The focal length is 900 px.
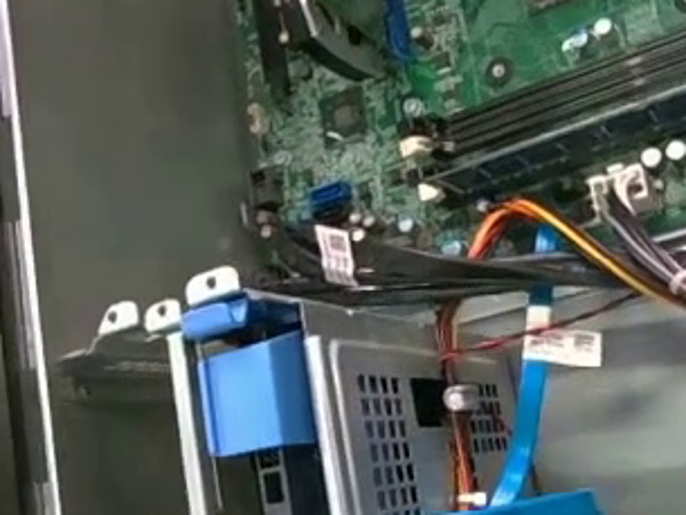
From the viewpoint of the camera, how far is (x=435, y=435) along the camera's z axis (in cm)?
27.9

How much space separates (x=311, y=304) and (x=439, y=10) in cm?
18.7

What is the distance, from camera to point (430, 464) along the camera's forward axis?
0.270 m

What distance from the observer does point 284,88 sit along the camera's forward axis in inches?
16.18

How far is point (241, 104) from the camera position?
42.4 cm

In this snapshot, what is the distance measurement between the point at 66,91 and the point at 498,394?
182mm

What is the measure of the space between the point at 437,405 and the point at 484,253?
0.188 feet

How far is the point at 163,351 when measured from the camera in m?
0.283

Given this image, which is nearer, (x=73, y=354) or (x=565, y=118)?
(x=73, y=354)

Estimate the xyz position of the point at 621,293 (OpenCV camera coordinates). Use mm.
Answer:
(90, 12, 284)

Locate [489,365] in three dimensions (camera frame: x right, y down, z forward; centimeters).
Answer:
(5.3, 3.9, 32.1)

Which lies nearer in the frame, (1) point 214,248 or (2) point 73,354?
(2) point 73,354

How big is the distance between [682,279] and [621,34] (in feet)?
0.399

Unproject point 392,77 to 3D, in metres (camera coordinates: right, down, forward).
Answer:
(0.022, -0.076, 0.387)

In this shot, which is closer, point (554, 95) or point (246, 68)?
point (554, 95)

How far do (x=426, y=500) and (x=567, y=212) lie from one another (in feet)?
0.398

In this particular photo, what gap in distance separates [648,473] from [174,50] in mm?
257

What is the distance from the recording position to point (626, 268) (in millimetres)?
267

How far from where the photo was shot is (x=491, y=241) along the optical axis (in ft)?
1.023

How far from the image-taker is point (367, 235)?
37.3cm

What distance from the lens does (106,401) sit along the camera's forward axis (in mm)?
301

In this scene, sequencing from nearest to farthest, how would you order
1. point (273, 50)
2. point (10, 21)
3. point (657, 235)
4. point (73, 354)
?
1. point (73, 354)
2. point (10, 21)
3. point (657, 235)
4. point (273, 50)

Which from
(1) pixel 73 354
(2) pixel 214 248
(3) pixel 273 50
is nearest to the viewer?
(1) pixel 73 354
